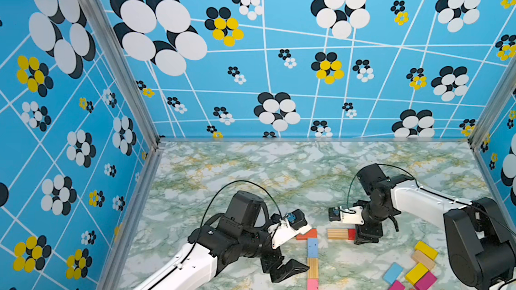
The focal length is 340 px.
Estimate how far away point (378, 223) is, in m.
0.873
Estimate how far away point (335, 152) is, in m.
1.194
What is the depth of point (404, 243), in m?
0.970
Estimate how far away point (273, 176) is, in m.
1.125
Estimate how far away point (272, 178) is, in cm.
111.9
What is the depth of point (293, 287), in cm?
88.8
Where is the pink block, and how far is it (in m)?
(312, 285), 0.885 m
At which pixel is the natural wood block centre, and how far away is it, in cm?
(333, 234), 97.6 cm
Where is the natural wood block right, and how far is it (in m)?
(418, 257), 0.933 m
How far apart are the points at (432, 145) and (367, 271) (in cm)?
55.7
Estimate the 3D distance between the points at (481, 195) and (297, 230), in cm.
70.5
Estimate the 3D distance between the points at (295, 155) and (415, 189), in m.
0.560
